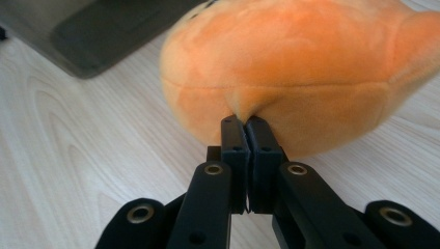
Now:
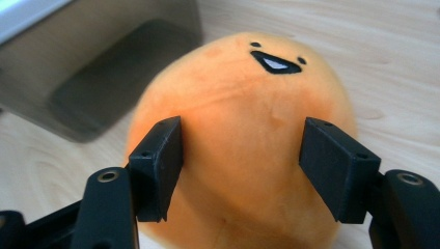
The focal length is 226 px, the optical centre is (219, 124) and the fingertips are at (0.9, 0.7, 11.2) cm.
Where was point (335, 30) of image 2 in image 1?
out of view
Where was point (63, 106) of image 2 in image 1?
[67, 39]
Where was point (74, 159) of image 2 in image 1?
[72, 92]
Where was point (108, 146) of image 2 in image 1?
[106, 85]
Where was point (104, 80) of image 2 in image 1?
[109, 19]
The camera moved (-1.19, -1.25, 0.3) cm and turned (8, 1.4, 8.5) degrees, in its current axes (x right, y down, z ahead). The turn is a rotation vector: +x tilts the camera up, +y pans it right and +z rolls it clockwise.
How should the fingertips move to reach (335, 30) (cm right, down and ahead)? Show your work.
Match in image 1: out of view, so can't triangulate
Depth ~ 25.5 cm
Right of the camera = (x - centre x) * depth / focal length = (335 - 219) * 25.5 / 226 = 13.1 cm
Down from the camera = (y - centre y) * depth / focal length = (30 - 124) * 25.5 / 226 = -10.6 cm
Offset = (right, down, depth) - fingertips = (13.1, -10.6, 25.5) - (0.9, 0.7, 11.2) = (12.2, -11.3, 14.3) cm
Between the fingers? no
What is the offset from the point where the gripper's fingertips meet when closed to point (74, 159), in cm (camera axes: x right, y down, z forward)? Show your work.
Match in image 1: (72, 92)
Lens distortion: small
With the camera's turn undone = (72, 92) rotated by (-8, -1.4, -8.5) degrees = (64, 146)
Parallax in y = 146 - 159 = -13 px
Pixels from centre = 146 - 124 = 22 px
Depth = (focal length * move down - pixels from centre * move ahead) / parallax = (226 * (-1.25) - 22 * 0.3) / (-13) = (-282.5 - 6.6) / (-13) = -289.1 / (-13) = 22.2 cm
Right of the camera ~ -14.4 cm
Down from the camera ~ 3.5 cm
Offset = (right, down, depth) - fingertips = (-14.4, 3.5, 22.2) - (0.9, 0.7, 11.2) = (-15.3, 2.8, 11.0) cm
Between the fingers? no
